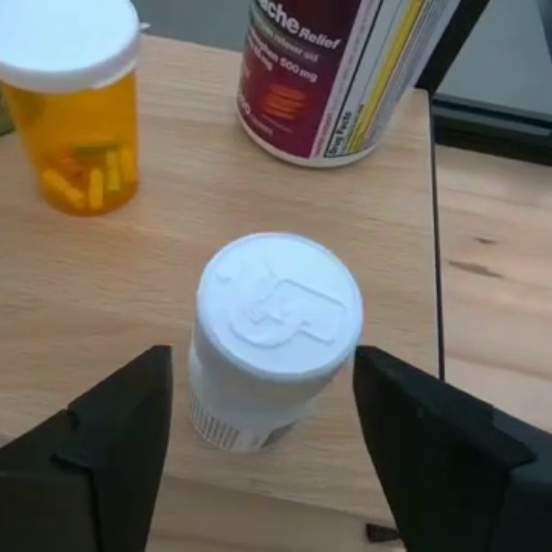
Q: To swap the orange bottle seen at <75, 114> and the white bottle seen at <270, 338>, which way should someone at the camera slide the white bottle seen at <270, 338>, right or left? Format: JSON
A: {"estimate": "left"}
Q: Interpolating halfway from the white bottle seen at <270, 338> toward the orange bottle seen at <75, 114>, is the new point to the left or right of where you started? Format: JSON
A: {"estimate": "left"}
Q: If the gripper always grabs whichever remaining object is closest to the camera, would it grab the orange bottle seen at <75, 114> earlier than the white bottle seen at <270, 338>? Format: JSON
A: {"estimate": "no"}
